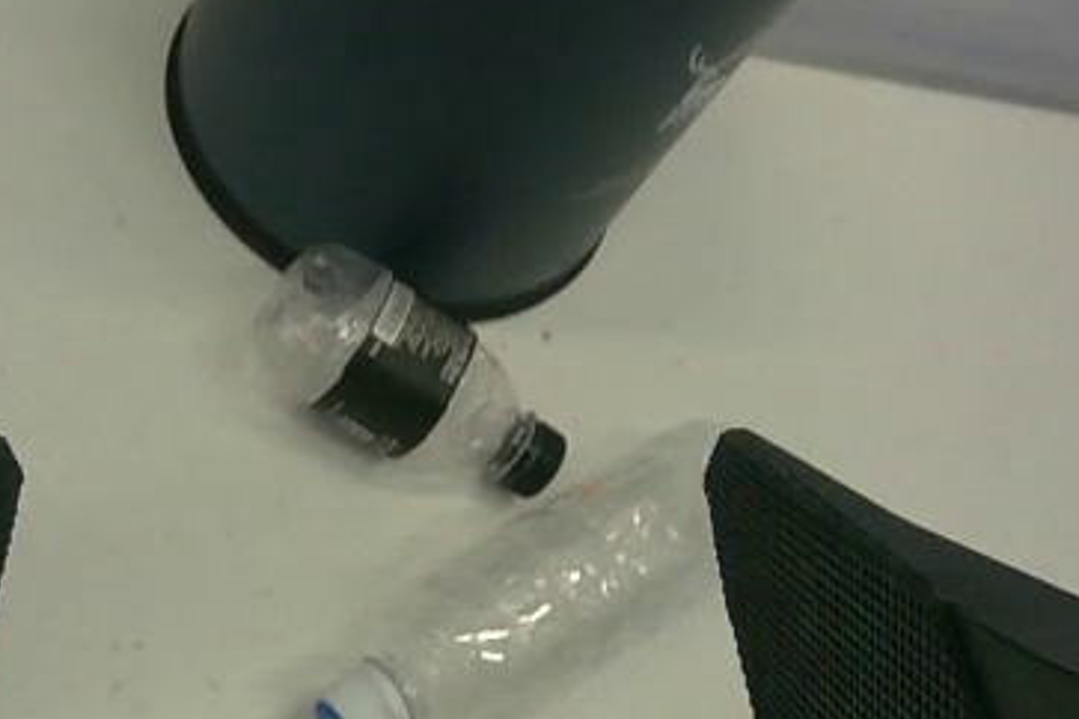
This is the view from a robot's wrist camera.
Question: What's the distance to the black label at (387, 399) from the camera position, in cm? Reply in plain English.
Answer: The camera sees the black label at (387, 399) at a depth of 43.9 cm.

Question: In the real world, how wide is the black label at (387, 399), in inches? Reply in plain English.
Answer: The physical width of the black label at (387, 399) comes out to 1.5 in.

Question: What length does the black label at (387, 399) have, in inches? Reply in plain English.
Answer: In the real world, the longest dimension of the black label at (387, 399) is about 2.3 in.

